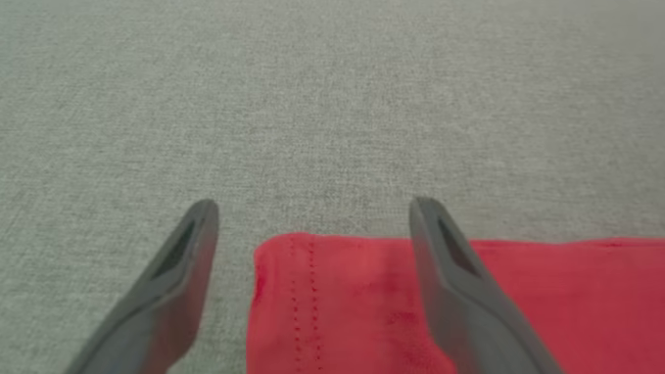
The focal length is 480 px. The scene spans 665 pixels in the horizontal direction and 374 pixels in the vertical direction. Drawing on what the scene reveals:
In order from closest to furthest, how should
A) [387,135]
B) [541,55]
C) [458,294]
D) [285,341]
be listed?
[458,294] < [285,341] < [387,135] < [541,55]

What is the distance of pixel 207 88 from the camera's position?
20.5 cm

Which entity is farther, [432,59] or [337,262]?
[432,59]

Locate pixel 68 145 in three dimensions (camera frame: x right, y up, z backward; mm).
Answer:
(-102, 16, -178)

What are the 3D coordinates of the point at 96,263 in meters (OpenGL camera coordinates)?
(-0.072, -0.023, -0.140)

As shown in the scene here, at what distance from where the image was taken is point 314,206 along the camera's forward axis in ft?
0.517

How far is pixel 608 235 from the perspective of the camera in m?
0.152

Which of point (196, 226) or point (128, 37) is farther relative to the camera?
point (128, 37)

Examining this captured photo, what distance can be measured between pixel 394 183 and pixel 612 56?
0.148 m

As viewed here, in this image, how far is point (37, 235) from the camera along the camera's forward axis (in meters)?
0.147

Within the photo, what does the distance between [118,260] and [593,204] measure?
155 millimetres

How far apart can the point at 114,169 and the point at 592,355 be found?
160mm

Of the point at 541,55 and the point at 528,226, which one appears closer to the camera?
the point at 528,226

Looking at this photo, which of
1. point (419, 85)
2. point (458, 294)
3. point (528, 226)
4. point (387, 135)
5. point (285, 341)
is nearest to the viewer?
point (458, 294)

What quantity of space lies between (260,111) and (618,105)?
15.0 cm

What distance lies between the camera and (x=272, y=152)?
0.575 ft

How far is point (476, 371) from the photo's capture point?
0.073 m

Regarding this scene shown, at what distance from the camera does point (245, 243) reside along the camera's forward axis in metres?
0.146

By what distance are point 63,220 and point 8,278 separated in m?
0.024

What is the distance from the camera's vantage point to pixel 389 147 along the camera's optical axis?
0.179m

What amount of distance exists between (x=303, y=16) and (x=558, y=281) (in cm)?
19.1

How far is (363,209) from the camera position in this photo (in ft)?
0.514

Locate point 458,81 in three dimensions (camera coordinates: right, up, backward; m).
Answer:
(0.055, 0.046, -0.212)
